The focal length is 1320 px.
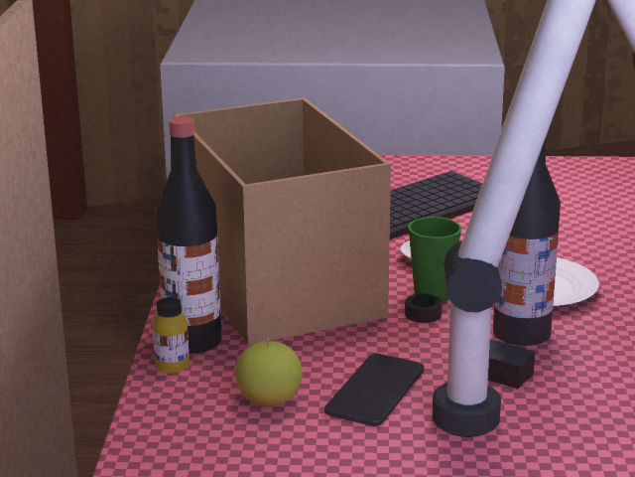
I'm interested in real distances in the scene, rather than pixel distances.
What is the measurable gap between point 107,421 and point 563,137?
7.280 feet

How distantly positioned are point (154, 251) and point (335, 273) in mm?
2164

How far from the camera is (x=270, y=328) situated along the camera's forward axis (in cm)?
170.9

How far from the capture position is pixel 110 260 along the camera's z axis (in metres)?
3.768

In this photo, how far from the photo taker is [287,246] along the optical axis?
167.3 cm

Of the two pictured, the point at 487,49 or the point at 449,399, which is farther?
the point at 487,49

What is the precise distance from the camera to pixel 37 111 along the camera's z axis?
2.321 meters

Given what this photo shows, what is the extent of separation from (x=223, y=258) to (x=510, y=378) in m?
0.414

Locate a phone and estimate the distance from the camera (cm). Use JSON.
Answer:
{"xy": [374, 390], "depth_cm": 158.2}

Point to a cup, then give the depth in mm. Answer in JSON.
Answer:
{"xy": [432, 252], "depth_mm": 1774}

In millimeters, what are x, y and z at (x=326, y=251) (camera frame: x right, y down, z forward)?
(12, 17, 1698)

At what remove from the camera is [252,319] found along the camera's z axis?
1.694 metres

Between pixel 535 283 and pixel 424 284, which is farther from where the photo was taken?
pixel 424 284

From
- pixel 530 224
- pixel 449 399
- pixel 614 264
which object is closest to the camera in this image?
pixel 449 399

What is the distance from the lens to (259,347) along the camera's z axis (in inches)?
60.96

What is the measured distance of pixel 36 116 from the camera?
231.4cm

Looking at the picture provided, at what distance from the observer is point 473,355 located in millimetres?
1472

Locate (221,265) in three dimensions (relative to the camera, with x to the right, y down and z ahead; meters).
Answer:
(-0.128, 0.037, 1.763)

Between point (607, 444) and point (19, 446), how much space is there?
3.683ft
